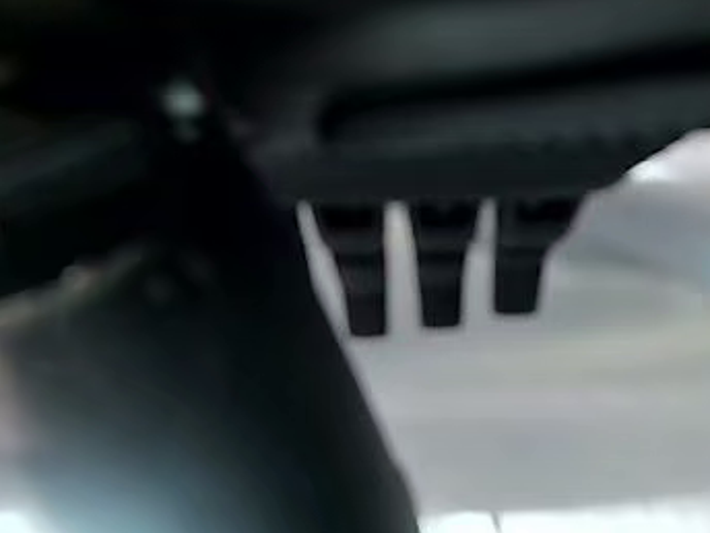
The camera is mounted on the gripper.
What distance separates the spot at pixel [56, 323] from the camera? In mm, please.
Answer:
I'd estimate 63 millimetres.
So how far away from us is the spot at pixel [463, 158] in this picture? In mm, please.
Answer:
It's about 75 millimetres away.
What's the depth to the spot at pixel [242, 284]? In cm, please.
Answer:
The depth is 6.5 centimetres.
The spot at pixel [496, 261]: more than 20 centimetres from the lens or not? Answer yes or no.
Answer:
No.
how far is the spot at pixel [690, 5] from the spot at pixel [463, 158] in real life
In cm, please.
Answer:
roughly 2.9 centimetres
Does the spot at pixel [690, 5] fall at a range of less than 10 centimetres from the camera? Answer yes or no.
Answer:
Yes.
